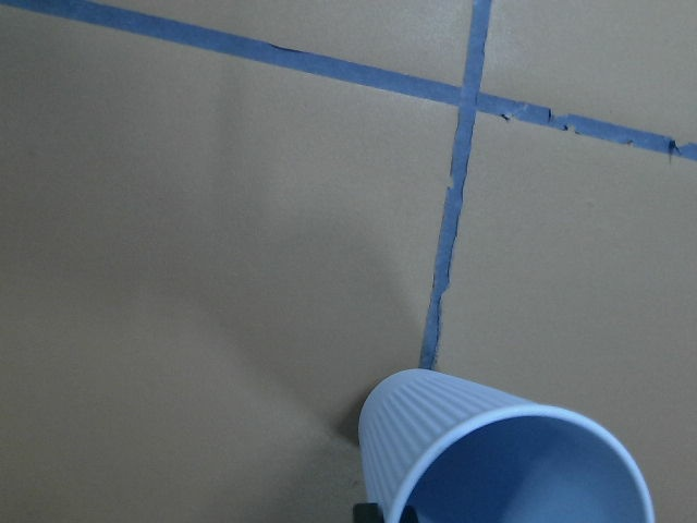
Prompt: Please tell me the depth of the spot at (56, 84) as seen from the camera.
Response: 22.2 cm.

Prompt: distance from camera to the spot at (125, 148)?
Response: 22.9 cm.

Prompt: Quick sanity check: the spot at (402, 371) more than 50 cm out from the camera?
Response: No.

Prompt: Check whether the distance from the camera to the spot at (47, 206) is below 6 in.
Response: No.

